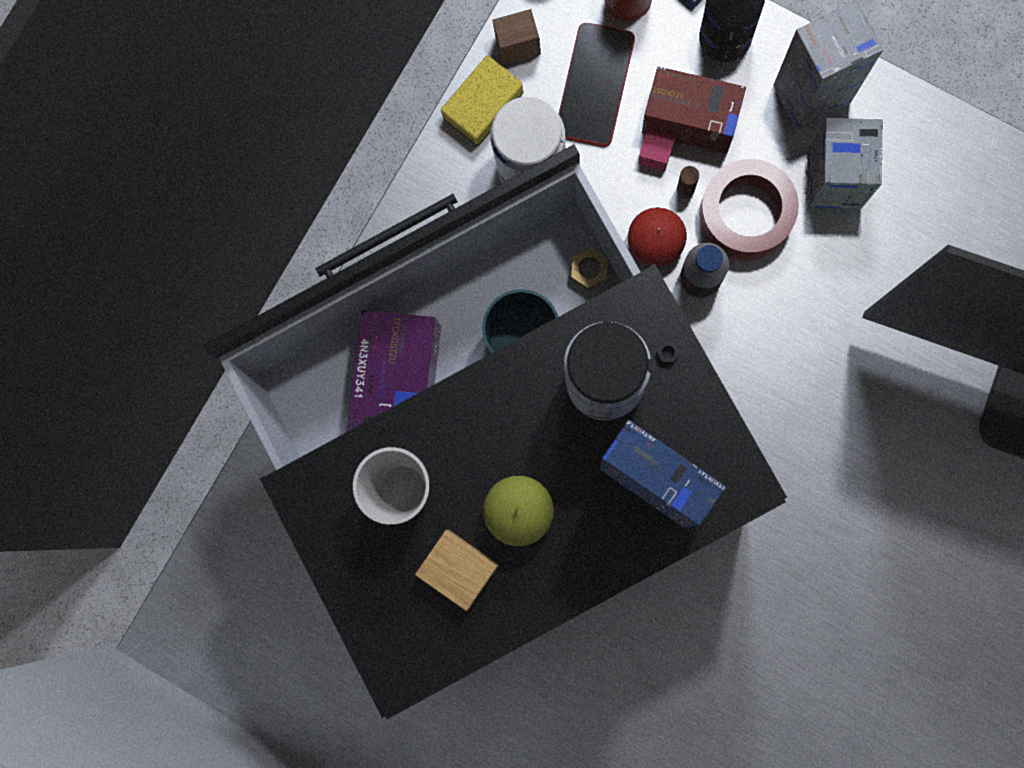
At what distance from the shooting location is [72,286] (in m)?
1.617

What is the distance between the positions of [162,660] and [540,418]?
24.98 inches

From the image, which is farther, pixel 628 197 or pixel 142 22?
pixel 628 197

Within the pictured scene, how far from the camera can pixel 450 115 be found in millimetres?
1626

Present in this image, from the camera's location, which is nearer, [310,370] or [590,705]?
[310,370]

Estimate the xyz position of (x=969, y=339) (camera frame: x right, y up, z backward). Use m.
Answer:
(0.504, 0.049, -1.445)

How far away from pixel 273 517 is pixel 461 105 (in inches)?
22.04

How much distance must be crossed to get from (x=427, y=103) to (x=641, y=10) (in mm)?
791

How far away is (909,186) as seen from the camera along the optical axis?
161.9 centimetres

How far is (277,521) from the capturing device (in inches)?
63.65

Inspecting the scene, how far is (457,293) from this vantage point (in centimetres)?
146.4

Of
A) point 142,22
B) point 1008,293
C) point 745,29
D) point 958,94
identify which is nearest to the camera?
point 1008,293

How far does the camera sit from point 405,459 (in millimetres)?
1243

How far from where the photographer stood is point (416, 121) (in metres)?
2.362

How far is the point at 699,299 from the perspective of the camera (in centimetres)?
161.8

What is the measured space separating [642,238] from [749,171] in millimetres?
155

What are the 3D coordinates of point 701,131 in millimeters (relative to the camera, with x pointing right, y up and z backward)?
(228, 303, -1576)
